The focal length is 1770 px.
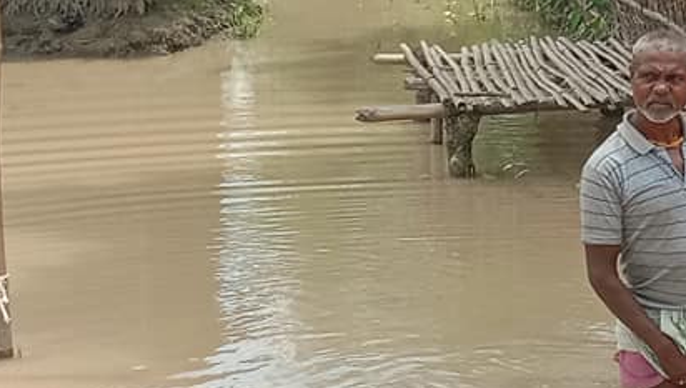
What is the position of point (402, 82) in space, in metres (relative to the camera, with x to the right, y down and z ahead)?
(0.41, -0.76, 12.12)

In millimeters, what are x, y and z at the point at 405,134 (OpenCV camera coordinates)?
(356, -342, 10092)

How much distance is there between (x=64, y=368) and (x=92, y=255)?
1563mm

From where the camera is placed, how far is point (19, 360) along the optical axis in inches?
242

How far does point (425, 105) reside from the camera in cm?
889

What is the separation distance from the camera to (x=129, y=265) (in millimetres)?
7388

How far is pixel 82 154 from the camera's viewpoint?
9806 mm

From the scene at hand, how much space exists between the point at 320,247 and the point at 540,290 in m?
1.18

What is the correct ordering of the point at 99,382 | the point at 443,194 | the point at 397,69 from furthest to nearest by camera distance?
the point at 397,69
the point at 443,194
the point at 99,382

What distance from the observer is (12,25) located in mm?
13816

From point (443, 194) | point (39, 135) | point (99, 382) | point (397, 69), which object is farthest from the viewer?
point (397, 69)

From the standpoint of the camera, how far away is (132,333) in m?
6.43

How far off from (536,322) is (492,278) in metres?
0.64

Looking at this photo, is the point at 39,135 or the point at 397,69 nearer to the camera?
the point at 39,135

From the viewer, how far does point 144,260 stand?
7464mm

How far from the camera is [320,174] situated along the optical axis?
910 centimetres

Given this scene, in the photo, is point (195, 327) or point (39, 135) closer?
point (195, 327)

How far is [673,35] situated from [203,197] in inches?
179

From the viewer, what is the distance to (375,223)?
795 centimetres

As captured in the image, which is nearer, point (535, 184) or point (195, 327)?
point (195, 327)

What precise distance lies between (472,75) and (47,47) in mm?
5170

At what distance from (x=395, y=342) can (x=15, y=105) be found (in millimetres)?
5873

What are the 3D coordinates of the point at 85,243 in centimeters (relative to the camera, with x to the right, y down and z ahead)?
(-112, 22, 776)
